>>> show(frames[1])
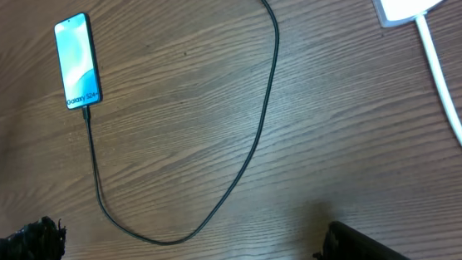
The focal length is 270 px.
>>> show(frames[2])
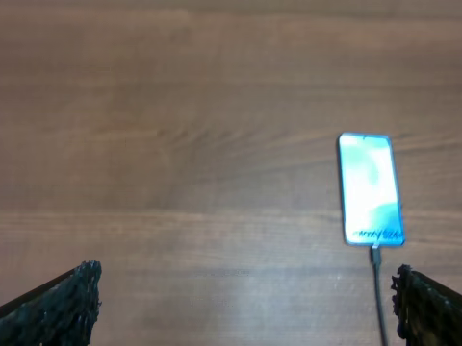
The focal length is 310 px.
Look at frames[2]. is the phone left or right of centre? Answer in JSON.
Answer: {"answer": "right"}
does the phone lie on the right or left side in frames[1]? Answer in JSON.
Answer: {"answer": "left"}
